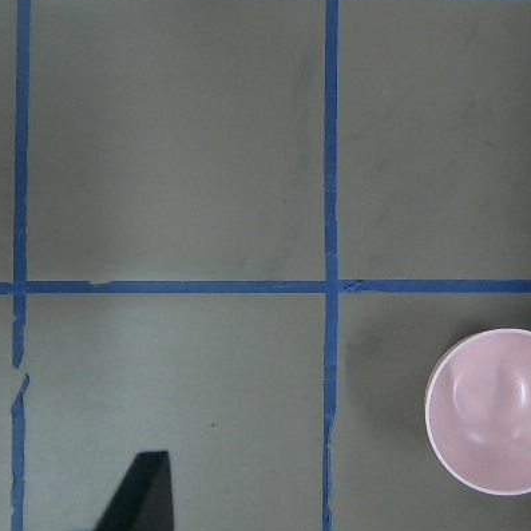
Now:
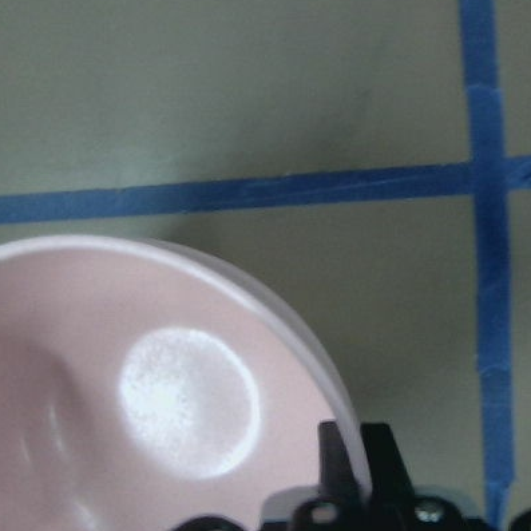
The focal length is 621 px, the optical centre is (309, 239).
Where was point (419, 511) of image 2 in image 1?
on the gripper
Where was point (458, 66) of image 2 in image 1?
[322, 245]
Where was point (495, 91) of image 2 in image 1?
[335, 255]
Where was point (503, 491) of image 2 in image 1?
[333, 419]
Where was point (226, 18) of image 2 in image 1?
[234, 218]
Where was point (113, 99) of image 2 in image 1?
[182, 244]
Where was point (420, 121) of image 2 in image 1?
[307, 264]
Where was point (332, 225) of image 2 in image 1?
[269, 302]
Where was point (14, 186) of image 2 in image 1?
[130, 277]
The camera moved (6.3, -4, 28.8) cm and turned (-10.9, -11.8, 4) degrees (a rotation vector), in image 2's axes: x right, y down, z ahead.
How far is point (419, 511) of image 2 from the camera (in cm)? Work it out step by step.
Match in image 1: it moves with the camera, so can't triangulate
Depth by eye: about 11.2 cm
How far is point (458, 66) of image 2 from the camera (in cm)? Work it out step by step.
Match in image 1: (322, 245)
Lens distortion: small
Corrected for the turn = (322, 245) rotated by (10.9, 11.8, -4) degrees = (450, 118)
Parallax in y = 118 - 66 = 52 px
Pixels from centre = 118 - 239 = -121 px
Depth = (focal length * move down - pixels from centre * move ahead) / parallax = (621 * (-4) - (-121) * 28.8) / 52 = (-2484 - (-3484.8)) / 52 = 1000.8 / 52 = 19.2 cm
